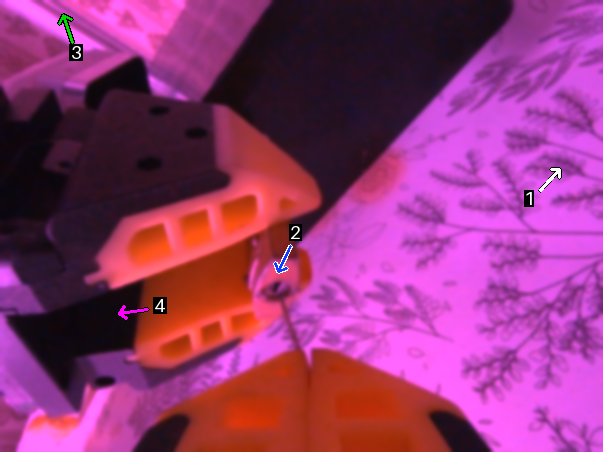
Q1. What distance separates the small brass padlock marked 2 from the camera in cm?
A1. 10.7

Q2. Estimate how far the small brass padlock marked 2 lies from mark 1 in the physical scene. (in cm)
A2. 9.6

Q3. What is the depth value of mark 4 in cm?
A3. 11.7

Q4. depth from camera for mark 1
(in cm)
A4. 12.3

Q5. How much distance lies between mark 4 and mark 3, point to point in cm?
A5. 75.6

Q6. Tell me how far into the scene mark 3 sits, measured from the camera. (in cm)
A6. 66.0

